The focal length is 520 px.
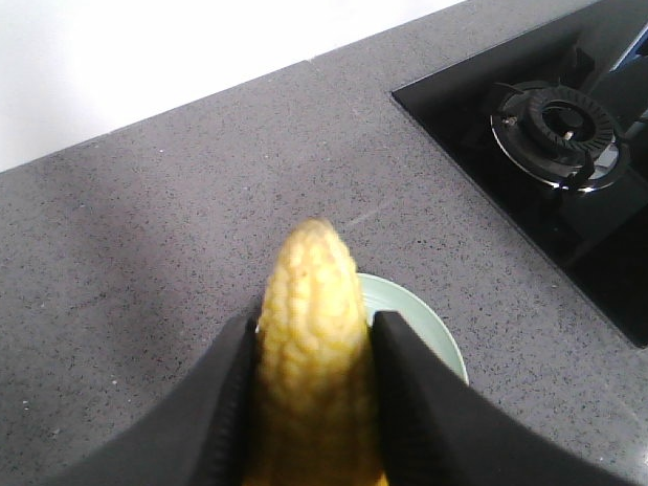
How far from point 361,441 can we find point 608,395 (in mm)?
489

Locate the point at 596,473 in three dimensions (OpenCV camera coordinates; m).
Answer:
(0.032, 0.027, 0.063)

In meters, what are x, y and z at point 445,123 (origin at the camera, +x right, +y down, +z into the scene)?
(0.154, -0.153, 0.654)

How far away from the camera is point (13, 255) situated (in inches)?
19.09

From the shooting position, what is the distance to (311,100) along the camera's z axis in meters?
0.646

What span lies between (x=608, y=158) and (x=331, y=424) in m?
0.659

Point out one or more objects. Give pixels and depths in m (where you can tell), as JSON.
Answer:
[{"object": "pale green plate", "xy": [427, 330]}, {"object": "burner", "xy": [560, 125], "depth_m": 0.638}]

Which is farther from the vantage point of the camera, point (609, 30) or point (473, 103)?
point (609, 30)

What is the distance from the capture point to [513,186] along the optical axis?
0.616m

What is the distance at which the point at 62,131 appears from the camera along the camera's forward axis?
534mm

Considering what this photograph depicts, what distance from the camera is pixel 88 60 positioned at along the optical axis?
48.6 centimetres

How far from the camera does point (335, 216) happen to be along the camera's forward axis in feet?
1.846

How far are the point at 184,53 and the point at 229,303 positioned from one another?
27.5cm

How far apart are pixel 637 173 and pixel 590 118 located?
0.092m

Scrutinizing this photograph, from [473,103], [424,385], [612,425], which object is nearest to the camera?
[424,385]

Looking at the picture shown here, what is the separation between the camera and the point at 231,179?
1.860 ft

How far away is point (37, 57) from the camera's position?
45.3 centimetres

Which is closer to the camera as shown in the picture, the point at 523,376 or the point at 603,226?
the point at 523,376
